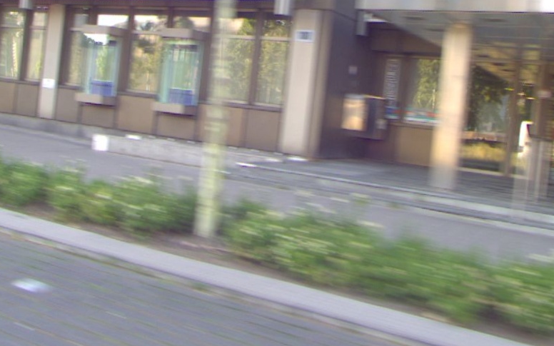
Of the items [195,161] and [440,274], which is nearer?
[440,274]

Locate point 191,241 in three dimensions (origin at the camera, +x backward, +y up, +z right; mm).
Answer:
(-7315, -684, -899)

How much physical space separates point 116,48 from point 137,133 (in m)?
2.24

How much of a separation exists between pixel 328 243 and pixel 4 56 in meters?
15.7

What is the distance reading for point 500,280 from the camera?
5806mm

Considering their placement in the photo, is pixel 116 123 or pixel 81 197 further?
pixel 116 123

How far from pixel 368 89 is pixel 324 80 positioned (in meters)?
2.49

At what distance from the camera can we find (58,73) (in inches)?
722

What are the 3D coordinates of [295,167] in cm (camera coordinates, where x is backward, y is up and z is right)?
(-1322, 11, 33)

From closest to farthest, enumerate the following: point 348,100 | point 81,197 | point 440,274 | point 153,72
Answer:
point 440,274 < point 81,197 < point 348,100 < point 153,72

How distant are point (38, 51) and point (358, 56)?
8.92 m

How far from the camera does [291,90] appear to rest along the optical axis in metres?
15.1

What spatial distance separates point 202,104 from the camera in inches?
638

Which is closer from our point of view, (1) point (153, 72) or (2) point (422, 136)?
(2) point (422, 136)

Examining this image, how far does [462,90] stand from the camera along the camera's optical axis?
11.4m

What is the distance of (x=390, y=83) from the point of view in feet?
57.0

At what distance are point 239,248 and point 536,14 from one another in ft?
18.7

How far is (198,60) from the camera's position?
1622cm

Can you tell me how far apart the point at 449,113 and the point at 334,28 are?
4289 millimetres

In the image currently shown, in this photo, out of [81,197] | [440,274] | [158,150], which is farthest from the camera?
[158,150]

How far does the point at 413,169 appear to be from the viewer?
15.4 metres

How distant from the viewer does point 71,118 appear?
59.4 ft

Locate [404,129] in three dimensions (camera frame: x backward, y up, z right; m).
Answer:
(-17.06, 1.01, 2.99)
